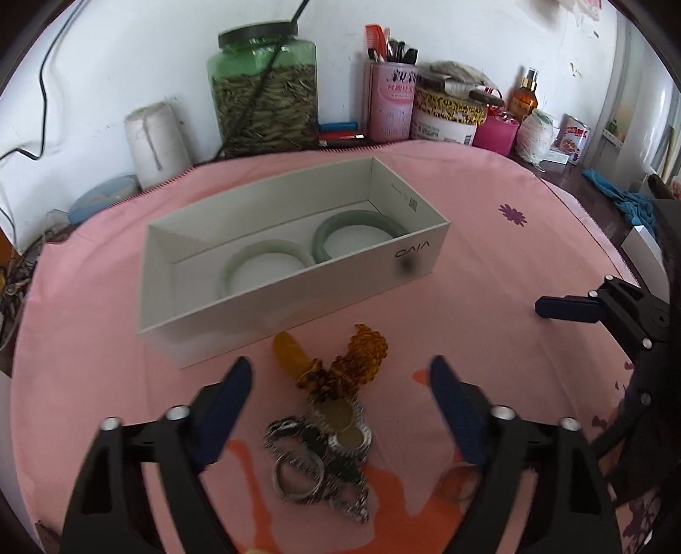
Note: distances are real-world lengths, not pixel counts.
straight-line distance the point at 326,326 to the point at 139,434: 0.117 m
the point at 361,137 distance from viewpoint: 0.326 m
the point at 326,326 depth value: 0.154 m
the point at 139,434 observed depth: 0.054 m
range to the point at 298,392: 0.129 m
sensor-to-point at 215,441 distance: 0.063 m
the point at 323,149 depth estimate: 0.297 m
